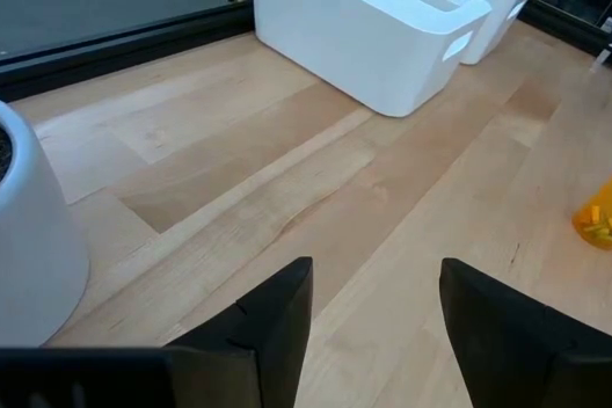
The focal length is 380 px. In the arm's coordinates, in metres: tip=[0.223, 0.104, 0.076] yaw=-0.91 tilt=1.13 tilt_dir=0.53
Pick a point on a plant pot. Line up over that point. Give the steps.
Plant pot: at (15, 232)
Where the gripper would land: (316, 380)
Gap right in the image ≈ -0.113 m
Gap up in the image ≈ 0.017 m
Image right, in the arm's axes = (cos(yaw), sin(yaw)) = (cos(-0.91), sin(-0.91)) = (0.614, -0.790)
Image up, in the arm's axes = (-sin(yaw), cos(yaw)) = (0.790, 0.614)
Move = gap right × image right + gap up × image up = -0.113 × (0.614, -0.790) + 0.017 × (0.790, 0.614) = (-0.056, 0.100) m
New position = tip + move = (0.223, 0.104) + (-0.056, 0.100) = (0.167, 0.204) m
Length of the move = √((-0.056)² + 0.100²) = 0.115 m
Lined up before the move (within 0.02 m)? 0.115 ≥ 0.02, so no
